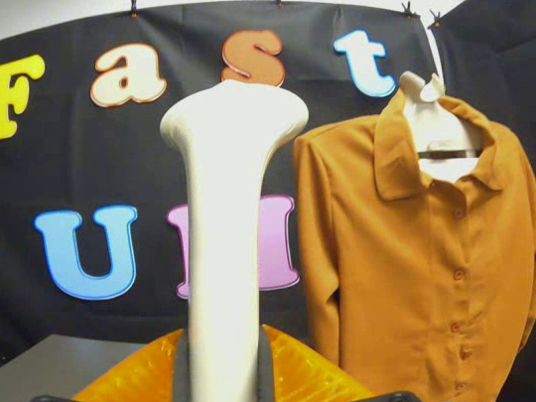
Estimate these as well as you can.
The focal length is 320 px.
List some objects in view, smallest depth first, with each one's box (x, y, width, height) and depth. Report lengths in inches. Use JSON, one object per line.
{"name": "white clothes hanger", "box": [398, 71, 85, 88], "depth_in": 15.0}
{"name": "blue letter U", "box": [34, 205, 103, 96], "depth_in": 33.0}
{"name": "beige letter A", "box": [90, 44, 77, 63], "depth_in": 35.3}
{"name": "orange letter S", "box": [221, 30, 65, 56], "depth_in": 36.8}

